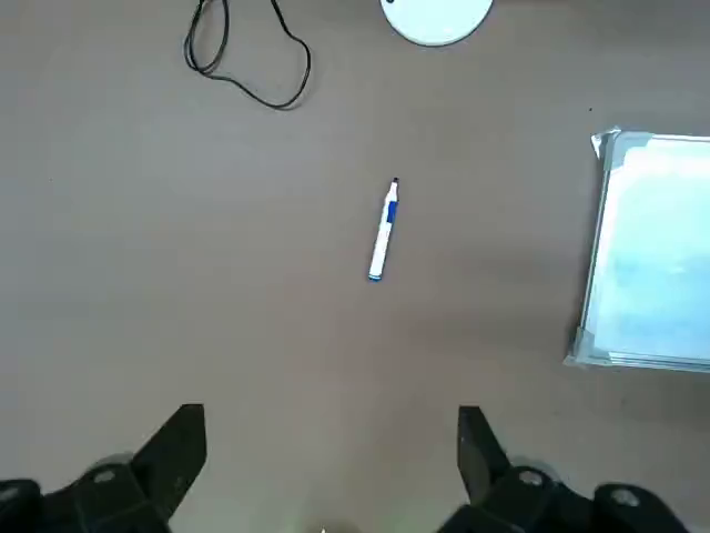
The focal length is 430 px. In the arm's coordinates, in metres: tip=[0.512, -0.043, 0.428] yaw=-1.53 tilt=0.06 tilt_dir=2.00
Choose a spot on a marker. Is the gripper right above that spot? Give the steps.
Marker: pixel (382, 230)
Going straight down, the gripper lands at: (374, 263)
Gap right in the image: about 0.010 m
Gap up in the image: about 0.044 m
Image right, in the arm's axes = (cos(yaw), sin(yaw)) = (cos(-1.53), sin(-1.53)) = (0.041, -0.999)
Image up, in the arm's axes = (-sin(yaw), cos(yaw)) = (0.999, 0.041)
Move = gap right * image right + gap up * image up = 0.010 * (0.041, -0.999) + 0.044 * (0.999, 0.041) = (0.044, -0.008) m
New position = tip + move = (0.512, -0.043) + (0.044, -0.008) = (0.556, -0.051) m
Length of the move = sqrt(0.044^2 + (-0.008)^2) = 0.045 m
Lined up (within 0.02 m)? 0.045 >= 0.02, so no
